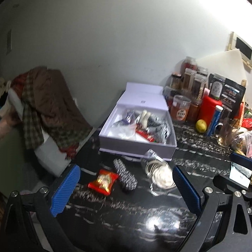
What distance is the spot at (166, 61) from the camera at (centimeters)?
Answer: About 58.9 centimeters
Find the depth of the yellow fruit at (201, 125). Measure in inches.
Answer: About 17.3 inches
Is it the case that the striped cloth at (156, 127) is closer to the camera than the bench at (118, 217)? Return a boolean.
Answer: False
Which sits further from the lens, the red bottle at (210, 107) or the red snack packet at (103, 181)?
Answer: The red bottle
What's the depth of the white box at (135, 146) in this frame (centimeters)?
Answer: About 32.8 centimeters
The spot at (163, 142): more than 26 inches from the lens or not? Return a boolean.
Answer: False
